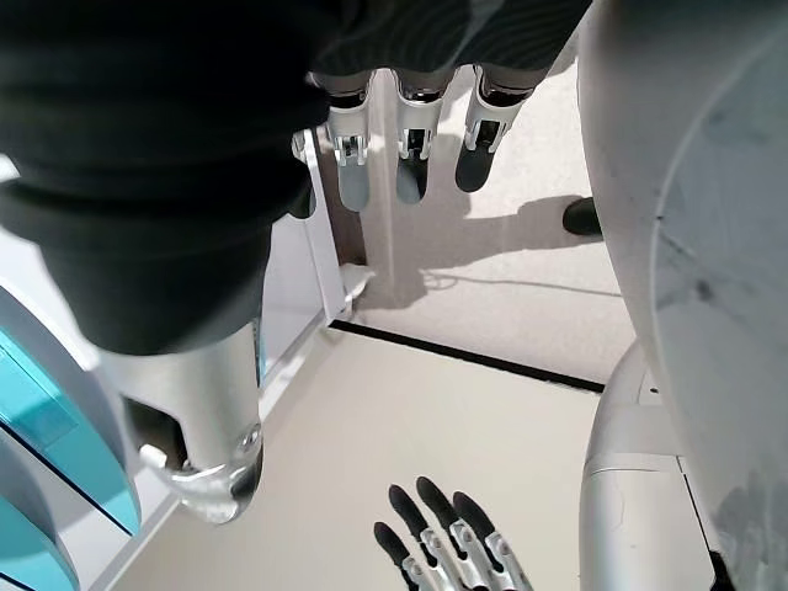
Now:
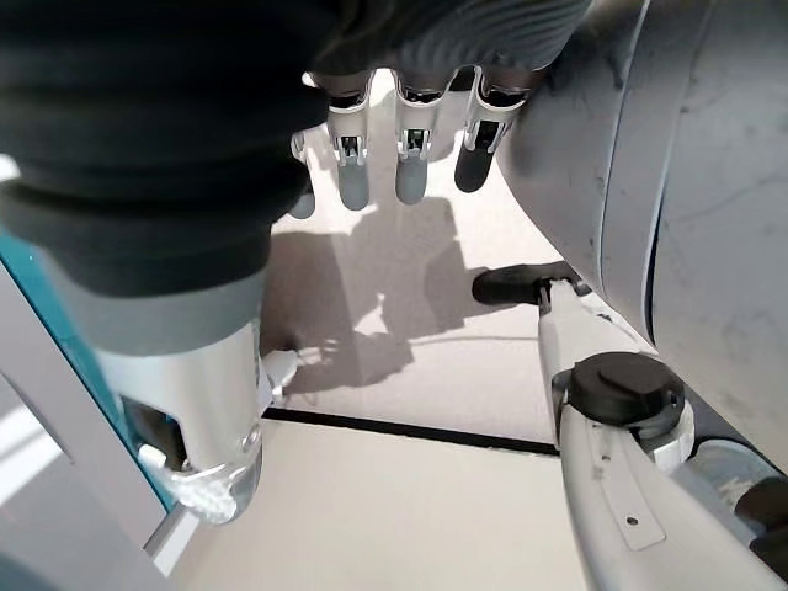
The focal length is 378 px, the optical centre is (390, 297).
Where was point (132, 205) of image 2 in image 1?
on the gripper
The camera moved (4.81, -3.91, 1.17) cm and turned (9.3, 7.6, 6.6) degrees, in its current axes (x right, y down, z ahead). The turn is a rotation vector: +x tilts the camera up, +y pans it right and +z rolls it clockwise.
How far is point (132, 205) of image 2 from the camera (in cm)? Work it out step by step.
In image 1: it moves with the camera, so can't triangulate
Estimated depth ≈ 4.4 cm
